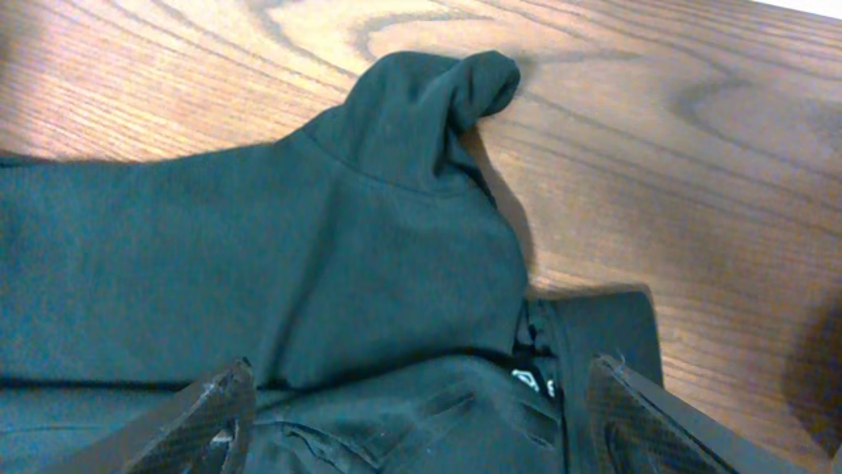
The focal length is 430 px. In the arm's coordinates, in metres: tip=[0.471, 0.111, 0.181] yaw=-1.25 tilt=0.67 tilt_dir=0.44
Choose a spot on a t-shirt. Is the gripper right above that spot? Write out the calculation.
T-shirt: at (308, 252)
Going straight down, the gripper lands at: (446, 356)
Gap right in the image ≈ -0.097 m
Gap up in the image ≈ 0.070 m
Image right, in the arm's axes = (cos(yaw), sin(yaw)) = (cos(-1.25), sin(-1.25)) = (0.315, -0.949)
Image up, in the arm's axes = (-sin(yaw), cos(yaw)) = (0.949, 0.315)
Move = gap right · image right + gap up · image up = -0.097 · (0.315, -0.949) + 0.070 · (0.949, 0.315) = (0.036, 0.114) m
Goal = tip + move = (0.471, 0.111) + (0.036, 0.114) = (0.507, 0.225) m
Distance to move = √(0.036² + 0.114²) = 0.120 m
Lined up (within 0.02 m)? 0.120 ≥ 0.02, so no
